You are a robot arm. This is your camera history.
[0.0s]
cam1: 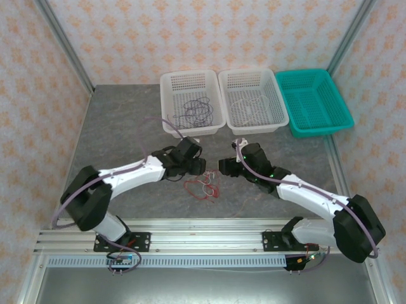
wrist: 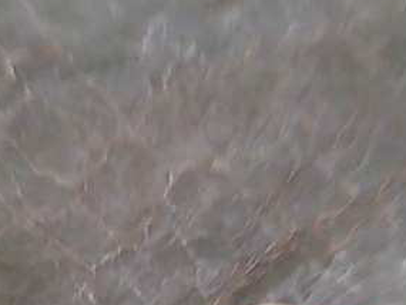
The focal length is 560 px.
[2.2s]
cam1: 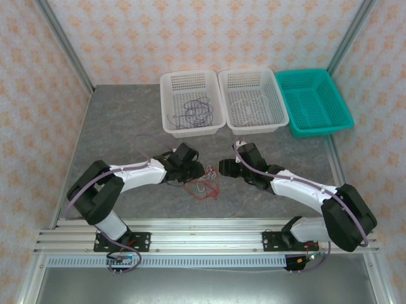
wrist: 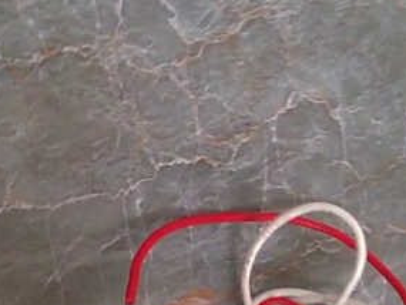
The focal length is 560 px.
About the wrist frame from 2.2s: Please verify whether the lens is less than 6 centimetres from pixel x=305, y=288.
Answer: Nope
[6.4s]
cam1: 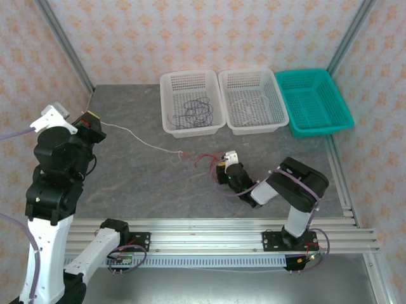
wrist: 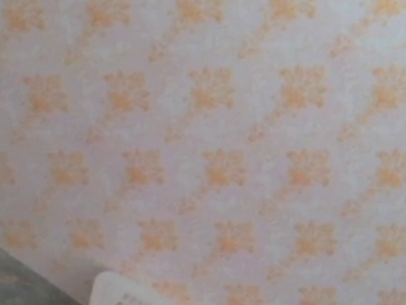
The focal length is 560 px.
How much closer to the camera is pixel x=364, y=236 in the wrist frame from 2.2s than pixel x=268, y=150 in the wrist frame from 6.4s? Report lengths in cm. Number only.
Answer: 50.0
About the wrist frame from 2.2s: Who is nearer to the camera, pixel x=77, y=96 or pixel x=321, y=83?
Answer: pixel x=77, y=96
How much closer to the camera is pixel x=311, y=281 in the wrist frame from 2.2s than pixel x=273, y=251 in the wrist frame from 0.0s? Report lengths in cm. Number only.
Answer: 3.8
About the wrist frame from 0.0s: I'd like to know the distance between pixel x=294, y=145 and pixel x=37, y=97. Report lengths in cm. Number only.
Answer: 8.4
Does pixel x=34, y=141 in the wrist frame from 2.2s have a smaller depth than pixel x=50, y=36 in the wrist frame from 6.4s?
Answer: Yep
